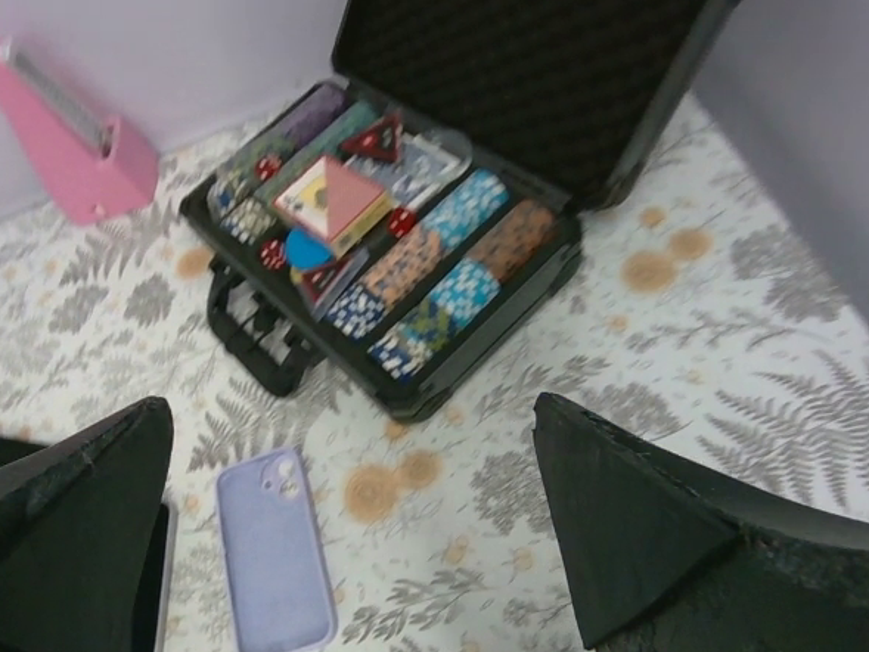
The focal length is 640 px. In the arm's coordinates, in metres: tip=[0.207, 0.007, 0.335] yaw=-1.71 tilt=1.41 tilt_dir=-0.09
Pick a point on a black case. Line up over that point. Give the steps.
Black case: pixel (542, 61)
Where the gripper would land: (500, 599)
Gap right in the image ~ 0.089 m
Gap up in the image ~ 0.376 m
Image right, in the arm's axes = (cos(yaw), sin(yaw)) = (cos(-1.71), sin(-1.71)) = (-0.139, -0.990)
Image up, in the arm's axes = (-sin(yaw), cos(yaw)) = (0.990, -0.139)
Move = gap right * image right + gap up * image up = 0.089 * (-0.139, -0.990) + 0.376 * (0.990, -0.139) = (0.360, -0.140) m
New position = tip + move = (0.207, 0.007) + (0.360, -0.140) = (0.567, -0.133) m
Length of the move = sqrt(0.360**2 + (-0.140)**2) = 0.386 m
Lined up before the move (within 0.02 m)? 0.386 >= 0.02, so no
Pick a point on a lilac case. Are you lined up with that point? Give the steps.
Lilac case: pixel (267, 524)
Where the gripper would land: (500, 599)
Gap right in the image ~ -0.172 m
Gap up in the image ~ 0.063 m
Image right, in the arm's axes = (cos(yaw), sin(yaw)) = (cos(-1.71), sin(-1.71)) = (-0.139, -0.990)
Image up, in the arm's axes = (-sin(yaw), cos(yaw)) = (0.990, -0.139)
Move = gap right * image right + gap up * image up = -0.172 * (-0.139, -0.990) + 0.063 * (0.990, -0.139) = (0.086, 0.162) m
New position = tip + move = (0.207, 0.007) + (0.086, 0.162) = (0.293, 0.169) m
Length of the move = sqrt(0.086**2 + 0.162**2) = 0.183 m
Lined up (within 0.02 m)? 0.183 >= 0.02, so no
